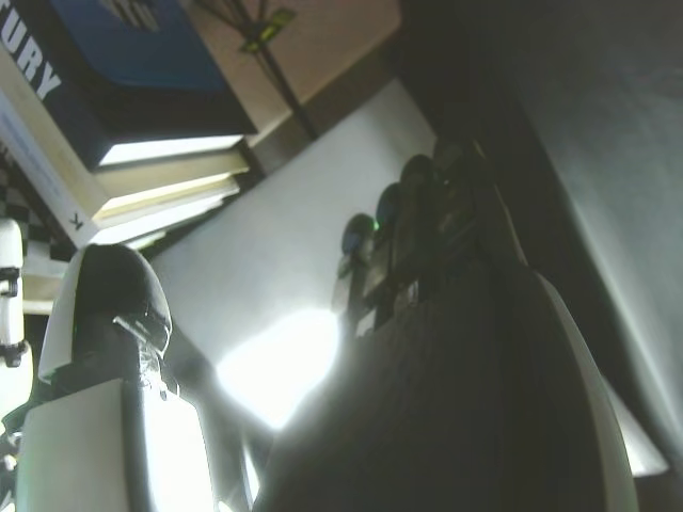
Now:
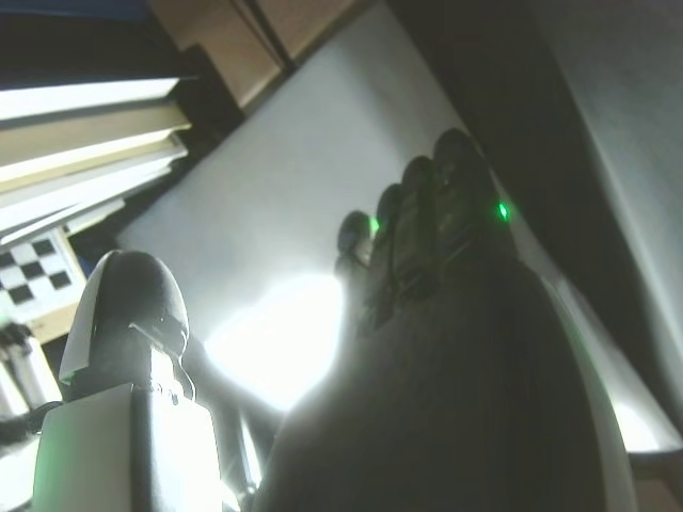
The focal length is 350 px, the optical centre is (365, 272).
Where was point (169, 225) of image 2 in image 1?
[200, 252]
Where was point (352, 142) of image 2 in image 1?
[371, 186]
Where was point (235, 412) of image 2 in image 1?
[237, 435]
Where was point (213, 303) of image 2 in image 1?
[233, 324]
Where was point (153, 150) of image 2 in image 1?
[217, 187]
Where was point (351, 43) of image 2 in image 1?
[375, 111]
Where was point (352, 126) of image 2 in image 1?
[372, 174]
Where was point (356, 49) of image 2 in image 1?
[379, 115]
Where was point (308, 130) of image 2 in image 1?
[335, 176]
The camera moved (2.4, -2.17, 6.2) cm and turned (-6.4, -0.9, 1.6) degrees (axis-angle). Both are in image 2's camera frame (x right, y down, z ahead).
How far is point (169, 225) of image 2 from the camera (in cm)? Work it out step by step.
Same point in image 1: (200, 252)
Lens distortion: small
Corrected for the turn = (200, 252) rotated by (6.4, 0.9, -1.6) degrees = (204, 217)
Parallax in x = 204 - 169 = 35 px
Pixels from centre = 204 - 365 = -161 px
Depth = (focal length × move right - pixels from centre × move ahead) / parallax = (350 × 2.4 - (-161) × 6.2) / 35 = (840 - (-998.2)) / 35 = 1838.2 / 35 = 52.5 cm
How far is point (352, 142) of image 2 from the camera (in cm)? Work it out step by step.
Same point in image 1: (371, 186)
Lens distortion: small
Corrected for the turn = (371, 186) rotated by (6.4, 0.9, -1.6) degrees = (374, 143)
Parallax in x = 374 - 352 = 22 px
Pixels from centre = 374 - 365 = 9 px
Depth = (focal length × move right - pixels from centre × move ahead) / parallax = (350 × 2.4 - 9 × 6.2) / 22 = (840 - 55.8) / 22 = 784.2 / 22 = 35.6 cm
